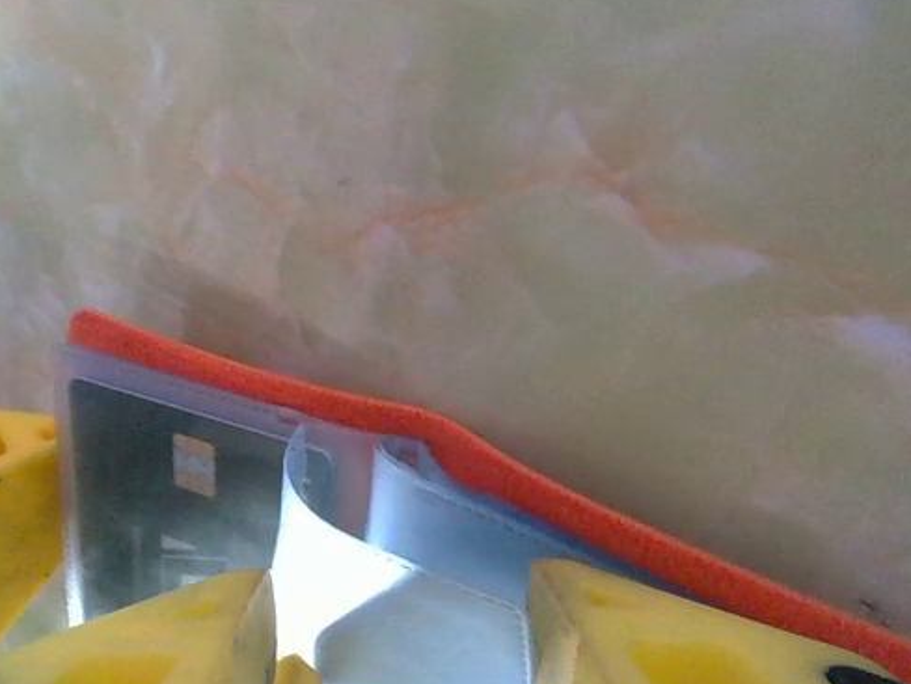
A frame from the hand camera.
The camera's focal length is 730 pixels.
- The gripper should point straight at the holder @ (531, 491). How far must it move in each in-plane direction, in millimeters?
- That's 19 mm to the right and 7 mm up.
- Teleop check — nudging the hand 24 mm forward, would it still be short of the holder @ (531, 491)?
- No.
